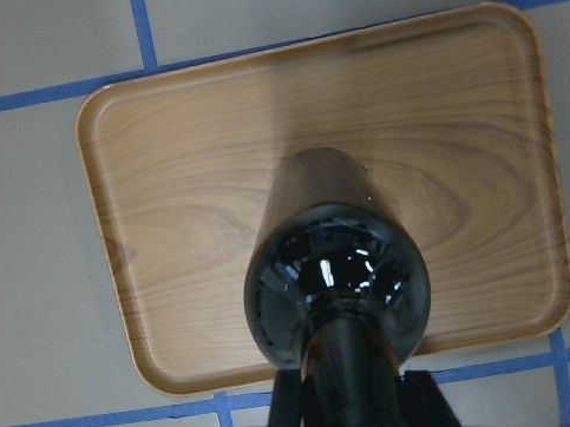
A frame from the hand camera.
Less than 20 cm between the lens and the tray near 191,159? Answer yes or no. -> no
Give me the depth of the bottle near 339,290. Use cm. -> around 18.3 cm
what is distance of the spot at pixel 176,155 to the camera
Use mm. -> around 379 mm
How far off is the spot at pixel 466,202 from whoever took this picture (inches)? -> around 14.3 in
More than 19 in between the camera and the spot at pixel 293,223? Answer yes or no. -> no
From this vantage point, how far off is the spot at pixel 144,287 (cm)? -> around 39.7 cm
